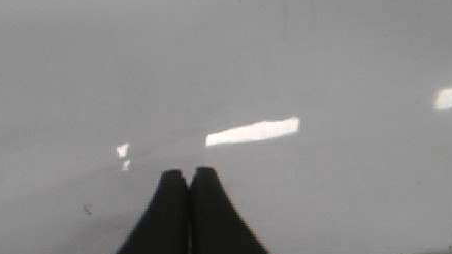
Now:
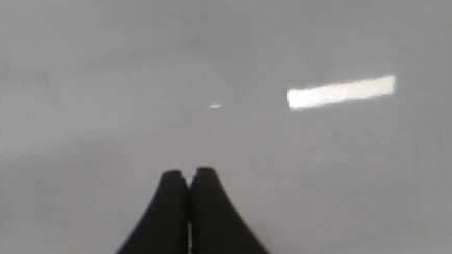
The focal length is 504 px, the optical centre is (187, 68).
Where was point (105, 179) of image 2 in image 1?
out of view
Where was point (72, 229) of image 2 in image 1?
out of view
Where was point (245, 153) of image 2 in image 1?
[92, 22]
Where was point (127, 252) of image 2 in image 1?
on the gripper
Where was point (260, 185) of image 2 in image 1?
[110, 63]
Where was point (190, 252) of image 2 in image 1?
on the gripper
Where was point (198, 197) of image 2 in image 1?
on the gripper
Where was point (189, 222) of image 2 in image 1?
on the gripper
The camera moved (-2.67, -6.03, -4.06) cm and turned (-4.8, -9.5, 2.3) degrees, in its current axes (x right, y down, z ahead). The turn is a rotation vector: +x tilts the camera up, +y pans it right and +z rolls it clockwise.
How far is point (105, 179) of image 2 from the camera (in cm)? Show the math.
Same point in image 1: out of view, so can't triangulate
Estimated depth ≈ 20.6 cm
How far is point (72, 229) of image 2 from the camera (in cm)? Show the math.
Same point in image 1: out of view, so can't triangulate
Estimated depth ≈ 20.8 cm
